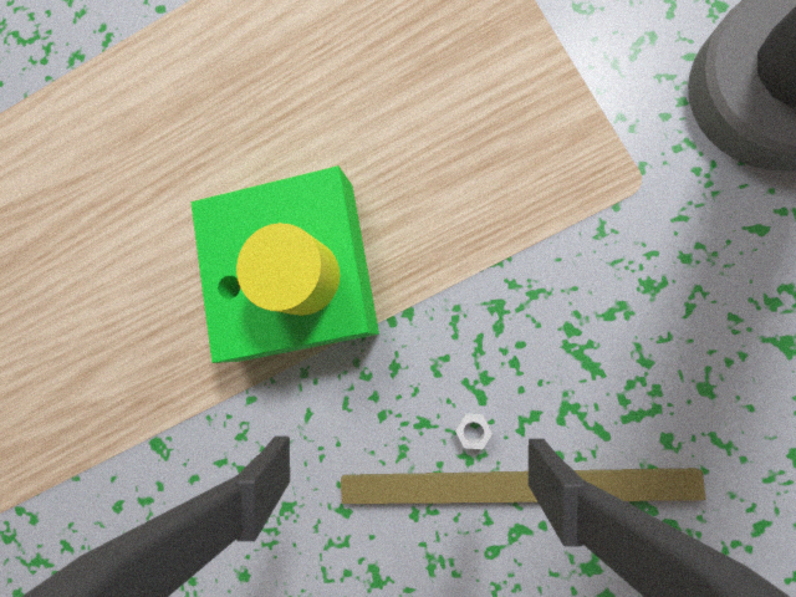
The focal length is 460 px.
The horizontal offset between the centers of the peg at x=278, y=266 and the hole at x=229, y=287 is 40 millimetres.
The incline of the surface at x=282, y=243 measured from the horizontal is 0°.
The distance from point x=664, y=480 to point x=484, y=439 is 86 millimetres.
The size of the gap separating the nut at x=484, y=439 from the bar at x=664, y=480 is 13 millimetres.
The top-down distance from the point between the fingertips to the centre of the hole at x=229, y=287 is 122 millimetres.
